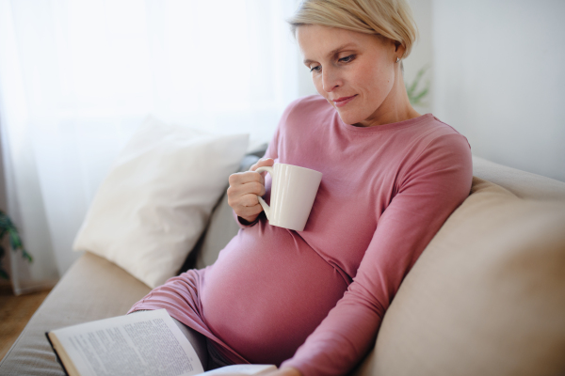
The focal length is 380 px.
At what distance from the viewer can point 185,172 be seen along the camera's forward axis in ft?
4.35

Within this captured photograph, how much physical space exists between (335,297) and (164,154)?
0.89m

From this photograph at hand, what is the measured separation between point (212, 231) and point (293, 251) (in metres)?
0.54

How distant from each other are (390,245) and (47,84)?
6.20ft

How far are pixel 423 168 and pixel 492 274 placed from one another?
243mm

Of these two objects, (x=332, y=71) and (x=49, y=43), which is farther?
(x=49, y=43)

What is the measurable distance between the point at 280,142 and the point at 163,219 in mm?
514

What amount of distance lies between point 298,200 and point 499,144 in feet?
2.36

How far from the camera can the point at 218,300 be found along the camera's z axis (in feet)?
2.80

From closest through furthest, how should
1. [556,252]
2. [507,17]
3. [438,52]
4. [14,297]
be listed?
[556,252] → [507,17] → [438,52] → [14,297]

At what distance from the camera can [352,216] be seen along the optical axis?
79 centimetres

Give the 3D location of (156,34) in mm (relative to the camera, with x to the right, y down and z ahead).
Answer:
(-598, -732, 1786)

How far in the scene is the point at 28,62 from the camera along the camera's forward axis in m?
1.81

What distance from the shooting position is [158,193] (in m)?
1.30

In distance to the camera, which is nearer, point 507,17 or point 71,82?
point 507,17

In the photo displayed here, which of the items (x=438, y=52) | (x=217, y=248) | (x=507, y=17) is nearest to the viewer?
(x=507, y=17)

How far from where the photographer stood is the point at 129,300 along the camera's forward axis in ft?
3.80

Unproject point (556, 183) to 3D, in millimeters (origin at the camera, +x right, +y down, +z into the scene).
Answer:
(527, -8, 724)

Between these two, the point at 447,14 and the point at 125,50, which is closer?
the point at 447,14

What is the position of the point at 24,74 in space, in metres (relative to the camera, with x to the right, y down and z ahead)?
(-1.25, -0.55, 1.81)

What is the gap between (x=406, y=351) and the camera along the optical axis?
57 centimetres

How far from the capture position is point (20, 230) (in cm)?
202

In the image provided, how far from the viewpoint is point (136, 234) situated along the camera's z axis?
50.3 inches
